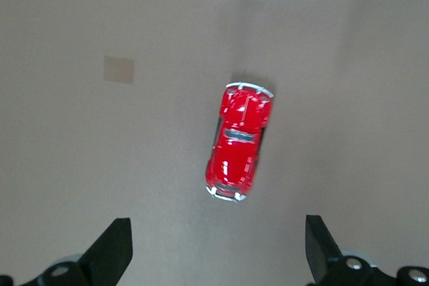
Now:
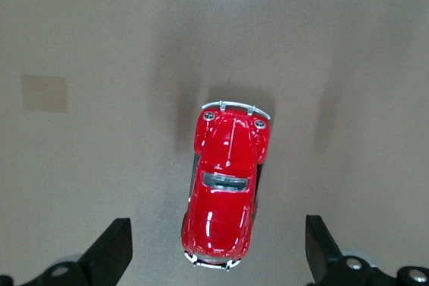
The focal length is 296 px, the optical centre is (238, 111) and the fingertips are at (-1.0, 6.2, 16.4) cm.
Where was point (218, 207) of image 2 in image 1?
[233, 152]
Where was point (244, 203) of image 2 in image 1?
[250, 151]
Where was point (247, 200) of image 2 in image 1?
[253, 149]
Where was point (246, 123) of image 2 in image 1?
[256, 98]
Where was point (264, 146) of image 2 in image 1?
[267, 115]
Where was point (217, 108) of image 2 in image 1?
[237, 87]
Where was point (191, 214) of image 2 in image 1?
[214, 158]
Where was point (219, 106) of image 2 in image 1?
[238, 86]
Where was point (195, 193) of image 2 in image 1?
[217, 144]
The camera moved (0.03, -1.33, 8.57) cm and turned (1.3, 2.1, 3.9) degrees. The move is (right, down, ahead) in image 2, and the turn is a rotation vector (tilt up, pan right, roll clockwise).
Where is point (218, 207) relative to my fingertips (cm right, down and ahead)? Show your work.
Same point in image 1: (233, 152)
Lens distortion: small
With the camera's turn undone = (233, 152) rotated by (-1.3, -2.1, -3.9) degrees = (225, 160)
Parallax in y = 160 - 207 = -47 px
Pixels from centre = 160 - 111 = 49 px
Depth = (focal length · move down - pixels from centre · move ahead) / parallax = (296 · (-1.33) - 49 · 8.57) / (-47) = (-393.68 - 419.93) / (-47) = -813.61 / (-47) = 17.3 cm
Right of the camera = (x - centre x) · depth / focal length = (218 - 238) · 17.3 / 296 = -1.2 cm
Down from the camera = (y - centre y) · depth / focal length = (207 - 111) · 17.3 / 296 = 5.6 cm
Offset = (right, down, depth) - fingertips = (-1.2, 5.6, 17.3) - (-1.0, 6.2, 16.4) = (-0.2, -0.6, 0.9) cm
Between the fingers? maybe
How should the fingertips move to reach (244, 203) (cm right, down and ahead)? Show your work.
Same point in image 1: (250, 151)
Lens distortion: small
With the camera's turn undone = (250, 151) rotated by (-1.3, -2.1, -3.9) degrees = (242, 157)
Parallax in y = 157 - 203 = -46 px
Pixels from centre = 157 - 111 = 46 px
Depth = (focal length · move down - pixels from centre · move ahead) / parallax = (296 · (-1.33) - 46 · 8.57) / (-46) = (-393.68 - 394.22) / (-46) = -787.9 / (-46) = 17.1 cm
Right of the camera = (x - centre x) · depth / focal length = (244 - 238) · 17.1 / 296 = 0.3 cm
Down from the camera = (y - centre y) · depth / focal length = (203 - 111) · 17.1 / 296 = 5.3 cm
Offset = (right, down, depth) - fingertips = (0.3, 5.3, 17.1) - (-1.0, 6.2, 16.4) = (1.3, -0.9, 0.7) cm
Between the fingers? maybe
